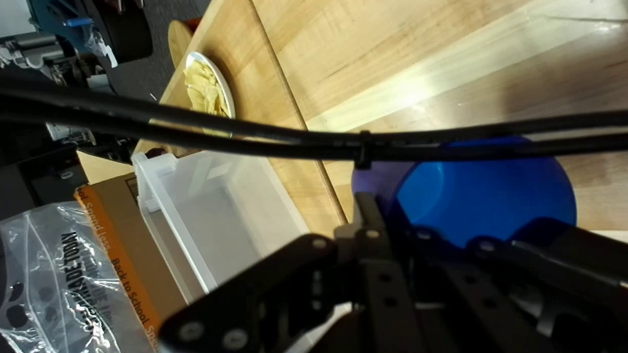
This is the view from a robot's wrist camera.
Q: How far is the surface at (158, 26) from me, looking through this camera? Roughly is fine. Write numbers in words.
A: One hundred forty-three inches.
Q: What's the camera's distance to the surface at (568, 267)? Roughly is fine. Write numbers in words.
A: Four inches.
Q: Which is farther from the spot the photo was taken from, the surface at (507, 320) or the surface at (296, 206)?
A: The surface at (296, 206).
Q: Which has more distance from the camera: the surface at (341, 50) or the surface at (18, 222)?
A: The surface at (18, 222).
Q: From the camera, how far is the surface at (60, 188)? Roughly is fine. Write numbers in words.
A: One hundred ninety inches.
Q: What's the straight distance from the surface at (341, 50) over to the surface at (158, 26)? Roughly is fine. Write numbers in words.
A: One hundred fifty-three inches.
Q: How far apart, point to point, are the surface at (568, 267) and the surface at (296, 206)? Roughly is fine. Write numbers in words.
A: Sixteen inches.
